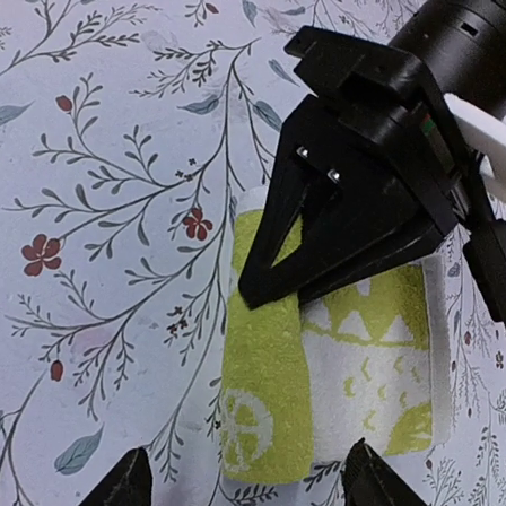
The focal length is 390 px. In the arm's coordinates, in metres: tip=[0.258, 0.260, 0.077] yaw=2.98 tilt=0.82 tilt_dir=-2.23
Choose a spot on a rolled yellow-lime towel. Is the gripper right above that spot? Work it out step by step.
Rolled yellow-lime towel: pixel (267, 361)
Going straight down, the gripper lands at: (173, 429)
Offset right in the picture ≈ 0.027 m
Offset up in the picture ≈ 0.029 m
Picture right, in the arm's axes = (cos(yaw), sin(yaw)) = (cos(2.98), sin(2.98)) = (-0.987, 0.161)
Picture up, in the arm's axes = (-sin(yaw), cos(yaw)) = (-0.161, -0.987)
Move = offset right × picture right + offset up × picture up = 0.027 × (-0.987, 0.161) + 0.029 × (-0.161, -0.987) = (-0.031, -0.024) m
New position = tip + move = (0.258, 0.260) + (-0.031, -0.024) = (0.227, 0.236) m
Length of the move = √((-0.031)² + (-0.024)²) = 0.039 m
Lined up (within 0.02 m)? 0.039 ≥ 0.02, so no
